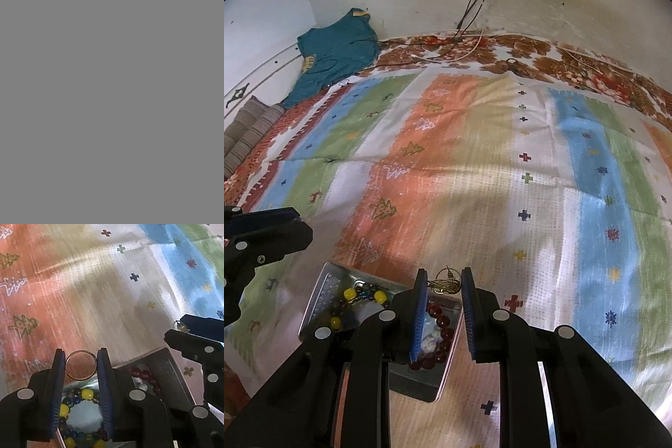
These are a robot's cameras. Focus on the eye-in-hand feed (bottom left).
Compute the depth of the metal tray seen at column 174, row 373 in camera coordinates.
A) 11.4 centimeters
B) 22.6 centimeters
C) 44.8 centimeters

B

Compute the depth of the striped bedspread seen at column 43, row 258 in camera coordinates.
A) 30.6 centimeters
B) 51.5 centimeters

A

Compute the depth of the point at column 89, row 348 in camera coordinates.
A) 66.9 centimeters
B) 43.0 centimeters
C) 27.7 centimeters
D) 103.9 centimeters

C

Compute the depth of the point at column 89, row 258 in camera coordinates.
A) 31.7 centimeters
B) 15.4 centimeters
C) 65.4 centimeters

A

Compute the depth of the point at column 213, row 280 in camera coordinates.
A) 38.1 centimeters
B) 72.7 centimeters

A

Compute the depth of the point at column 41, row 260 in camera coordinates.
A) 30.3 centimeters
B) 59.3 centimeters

A

